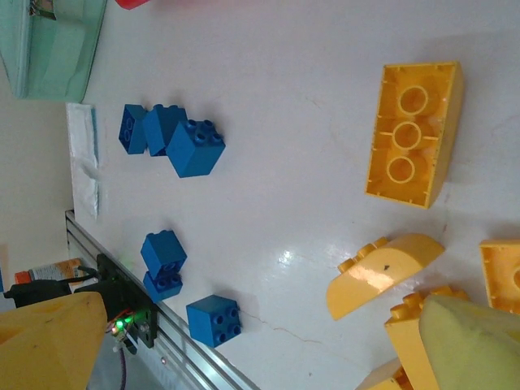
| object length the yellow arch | 63 millimetres |
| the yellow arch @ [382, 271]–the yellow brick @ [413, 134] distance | 68 millimetres |
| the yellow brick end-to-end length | 63 millimetres |
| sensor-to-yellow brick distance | 151 millimetres |
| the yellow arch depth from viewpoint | 155 millimetres |
